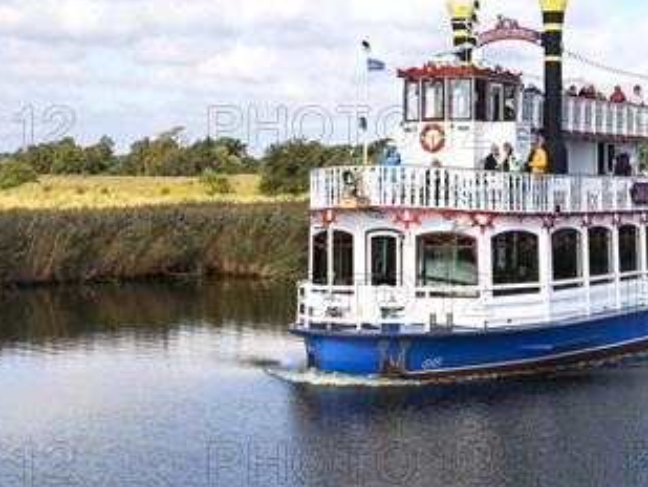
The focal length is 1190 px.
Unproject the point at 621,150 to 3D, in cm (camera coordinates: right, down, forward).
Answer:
(720, -225, 2828)

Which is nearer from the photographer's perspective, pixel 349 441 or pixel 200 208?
pixel 349 441

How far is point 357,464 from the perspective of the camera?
1758cm

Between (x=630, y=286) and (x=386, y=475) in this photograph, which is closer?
(x=386, y=475)

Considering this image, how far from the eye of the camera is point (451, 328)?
21.7 metres

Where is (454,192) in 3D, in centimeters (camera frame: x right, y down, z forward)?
(237, -94, 2160)

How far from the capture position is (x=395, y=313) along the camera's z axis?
22.1 metres

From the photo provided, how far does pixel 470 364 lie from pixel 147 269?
21.9m

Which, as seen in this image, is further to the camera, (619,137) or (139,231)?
(139,231)

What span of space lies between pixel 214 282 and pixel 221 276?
1.82 meters

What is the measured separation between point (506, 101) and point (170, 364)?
9.04 meters

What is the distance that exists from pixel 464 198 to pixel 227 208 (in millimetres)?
25880

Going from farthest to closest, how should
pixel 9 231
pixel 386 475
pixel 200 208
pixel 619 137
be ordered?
pixel 200 208, pixel 9 231, pixel 619 137, pixel 386 475

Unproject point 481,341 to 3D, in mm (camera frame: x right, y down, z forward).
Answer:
(2905, 1802, 21913)

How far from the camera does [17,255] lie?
38.4 metres

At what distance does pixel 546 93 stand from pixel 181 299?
15775mm

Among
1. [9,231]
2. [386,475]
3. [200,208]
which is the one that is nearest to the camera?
[386,475]

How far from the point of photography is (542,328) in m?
22.4

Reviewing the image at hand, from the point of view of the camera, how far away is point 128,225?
137 ft

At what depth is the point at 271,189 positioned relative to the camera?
63510 millimetres

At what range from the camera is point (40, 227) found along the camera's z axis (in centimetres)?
3967

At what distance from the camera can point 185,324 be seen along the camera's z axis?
31.7 m

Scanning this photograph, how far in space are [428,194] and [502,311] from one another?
2.66 m
